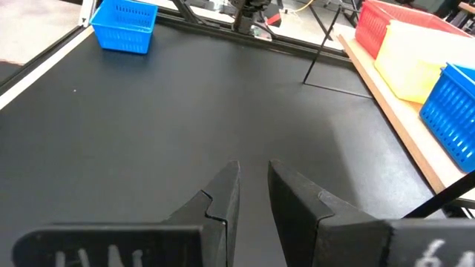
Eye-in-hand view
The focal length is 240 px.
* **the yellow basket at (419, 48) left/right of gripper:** Right
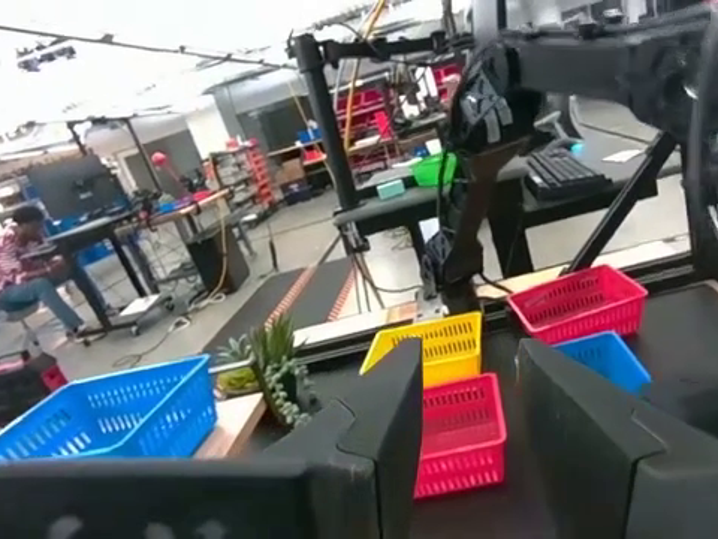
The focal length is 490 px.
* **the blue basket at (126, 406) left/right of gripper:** Left
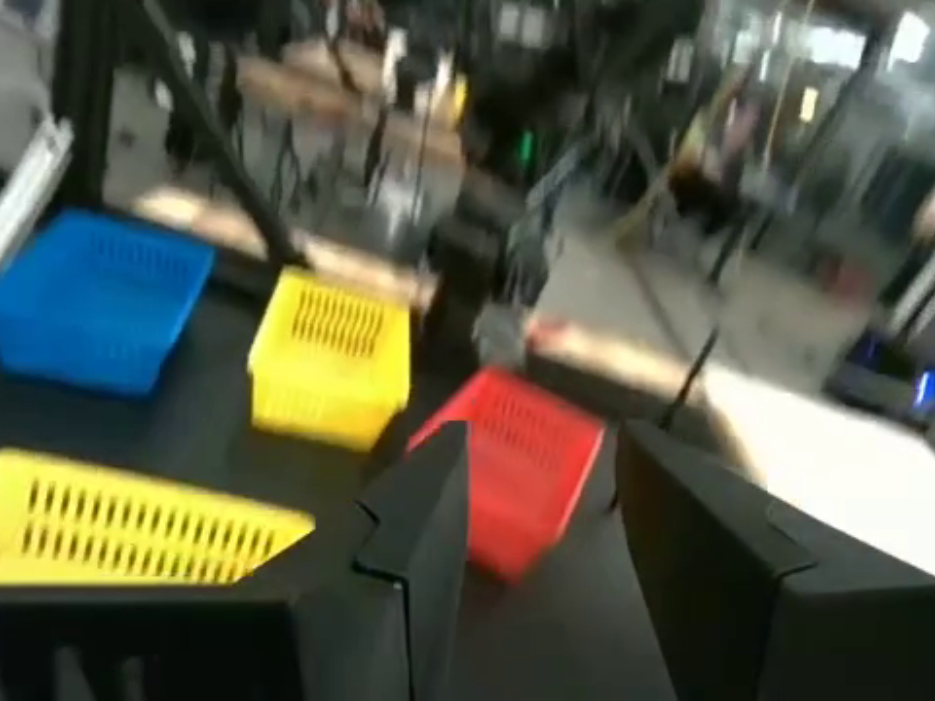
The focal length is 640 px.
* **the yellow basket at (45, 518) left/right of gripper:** Left
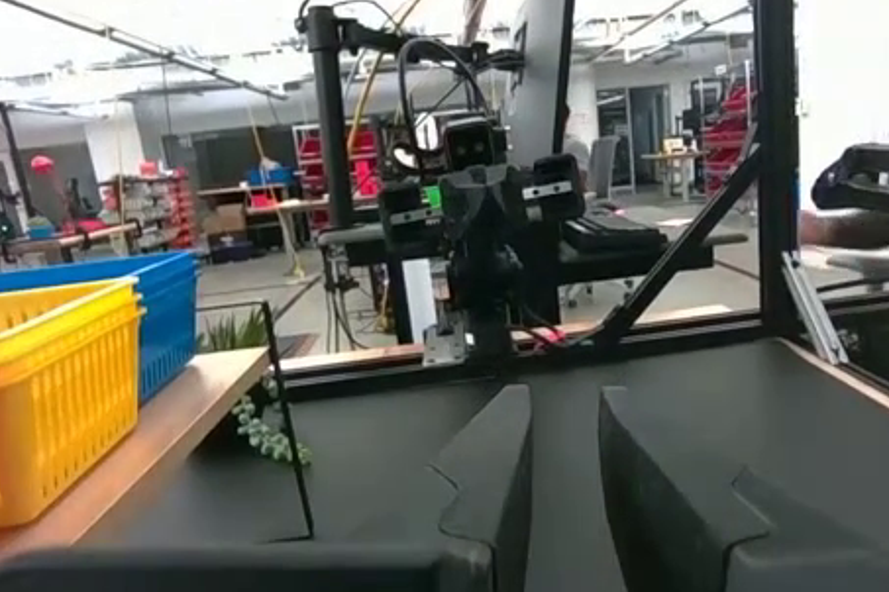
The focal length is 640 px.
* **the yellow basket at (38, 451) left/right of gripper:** Left
